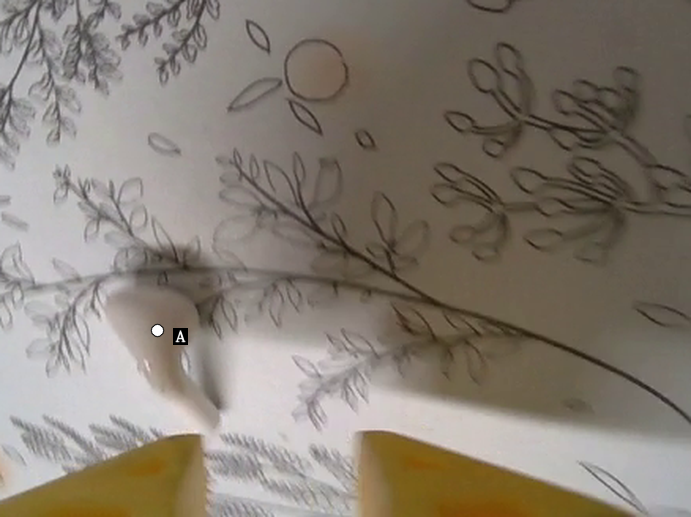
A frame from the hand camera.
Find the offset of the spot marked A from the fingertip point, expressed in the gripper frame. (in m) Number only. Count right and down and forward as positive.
-0.022, -0.007, 0.024

